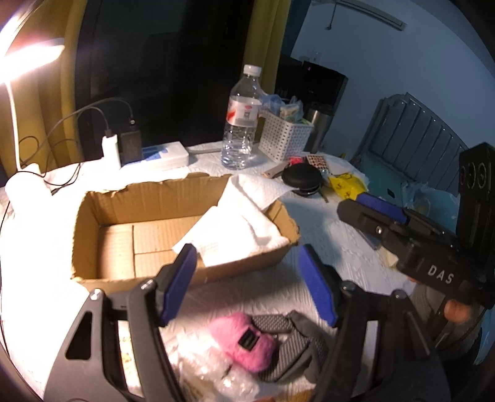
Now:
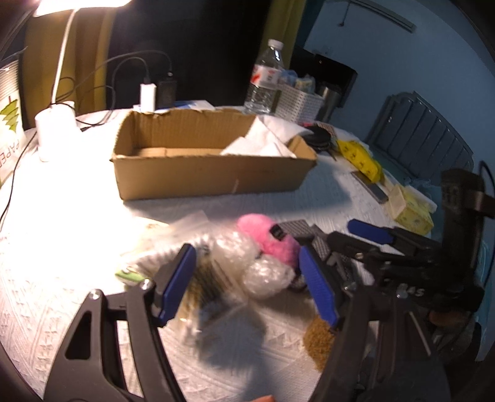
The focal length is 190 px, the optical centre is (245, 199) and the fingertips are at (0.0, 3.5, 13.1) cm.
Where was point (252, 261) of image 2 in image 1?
[219, 379]
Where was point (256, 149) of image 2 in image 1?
[230, 221]
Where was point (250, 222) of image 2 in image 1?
[219, 331]
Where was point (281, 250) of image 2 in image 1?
[251, 358]
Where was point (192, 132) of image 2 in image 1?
[157, 204]
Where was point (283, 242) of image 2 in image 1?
[253, 352]
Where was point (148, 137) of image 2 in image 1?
[112, 214]
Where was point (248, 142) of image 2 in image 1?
[220, 211]
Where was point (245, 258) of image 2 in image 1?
[215, 376]
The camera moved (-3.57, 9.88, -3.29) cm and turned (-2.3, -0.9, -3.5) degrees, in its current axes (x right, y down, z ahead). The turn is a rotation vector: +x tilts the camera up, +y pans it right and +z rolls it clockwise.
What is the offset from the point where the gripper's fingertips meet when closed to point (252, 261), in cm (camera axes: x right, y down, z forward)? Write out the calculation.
Match in image 1: (219, 379)
Lens distortion: too large to triangulate
Depth ≈ 14.5 cm
Right of the camera ≈ 0.5 cm
Down from the camera ≈ 4.9 cm
Offset = (right, down, depth) − fingertips = (0.5, 4.9, 14.5) − (0.0, 3.5, 13.1) = (0.5, 1.4, 1.4) cm
Would closing now pinch that exact spot? maybe
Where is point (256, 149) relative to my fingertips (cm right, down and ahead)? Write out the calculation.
Match in image 1: (230, 221)
Lens distortion: small
With the camera's turn undone = (230, 221) rotated by (2.3, 0.9, 3.5) degrees = (232, 212)
Disparity in y = 212 − 149 = 63 px
Pixels from centre = 212 − 199 = 13 px
Depth = (focal length × move down − pixels from centre × move ahead) / disparity = (190 × 9.88 − 13 × (-3.29)) / 63 = (1877.2 − (-42.77)) / 63 = 1919.97 / 63 = 30.5 cm
Right of the camera ≈ 1.8 cm
Down from the camera ≈ -8.3 cm
Offset = (right, down, depth) − fingertips = (1.8, -8.3, 30.5) − (0.0, 3.5, 13.1) = (1.8, -11.8, 17.4) cm
Would closing now pinch that exact spot? no
